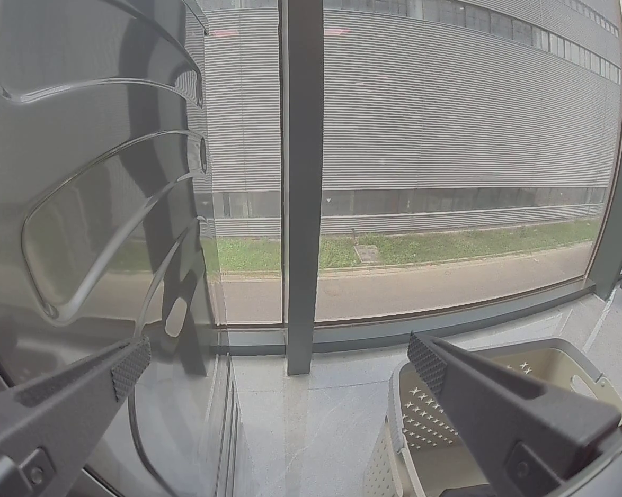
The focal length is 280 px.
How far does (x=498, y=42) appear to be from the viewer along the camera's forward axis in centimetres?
57.8

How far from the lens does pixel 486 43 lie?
0.576m

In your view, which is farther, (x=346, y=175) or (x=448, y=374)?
(x=346, y=175)

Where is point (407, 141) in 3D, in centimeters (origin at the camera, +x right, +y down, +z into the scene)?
(25.8, -27.1, 67.5)

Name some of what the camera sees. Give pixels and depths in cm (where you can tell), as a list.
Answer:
- lid (30, 144)
- basket (411, 430): 51.0 cm

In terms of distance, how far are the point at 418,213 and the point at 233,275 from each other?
0.558 m

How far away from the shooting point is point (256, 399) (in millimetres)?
697

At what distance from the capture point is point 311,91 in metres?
0.458

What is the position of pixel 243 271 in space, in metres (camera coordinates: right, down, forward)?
(-0.187, 0.067, 0.765)

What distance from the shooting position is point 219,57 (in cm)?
50.3

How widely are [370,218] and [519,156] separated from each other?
550 mm

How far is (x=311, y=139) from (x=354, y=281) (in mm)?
481

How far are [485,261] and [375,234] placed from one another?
46.0 cm

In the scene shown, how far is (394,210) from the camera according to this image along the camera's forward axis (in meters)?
0.760

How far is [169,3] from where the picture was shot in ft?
0.520

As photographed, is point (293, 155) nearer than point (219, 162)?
Yes

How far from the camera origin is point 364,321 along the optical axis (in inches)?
36.60
